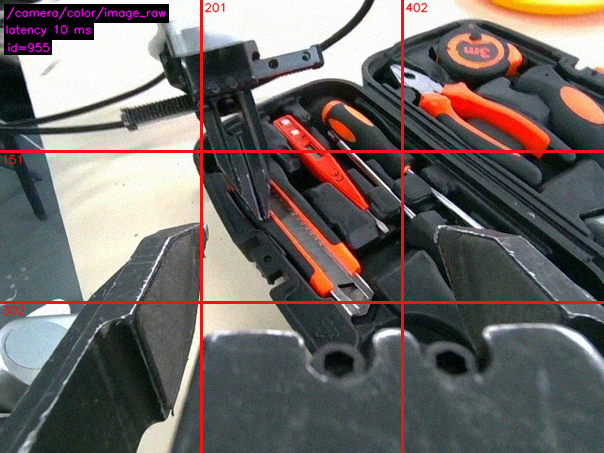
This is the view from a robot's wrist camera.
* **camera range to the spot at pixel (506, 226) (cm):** 21.0
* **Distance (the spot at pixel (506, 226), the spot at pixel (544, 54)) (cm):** 18.1
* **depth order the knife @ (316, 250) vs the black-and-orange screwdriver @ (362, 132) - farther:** black-and-orange screwdriver
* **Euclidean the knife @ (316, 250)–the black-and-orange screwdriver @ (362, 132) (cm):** 9.8
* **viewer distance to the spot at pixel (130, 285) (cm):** 6.5
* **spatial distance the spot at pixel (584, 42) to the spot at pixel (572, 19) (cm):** 4.6
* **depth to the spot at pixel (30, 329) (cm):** 33.8
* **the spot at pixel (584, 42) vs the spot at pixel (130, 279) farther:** spot at pixel (584, 42)
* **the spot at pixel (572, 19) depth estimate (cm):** 37.6
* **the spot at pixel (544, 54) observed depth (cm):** 29.9
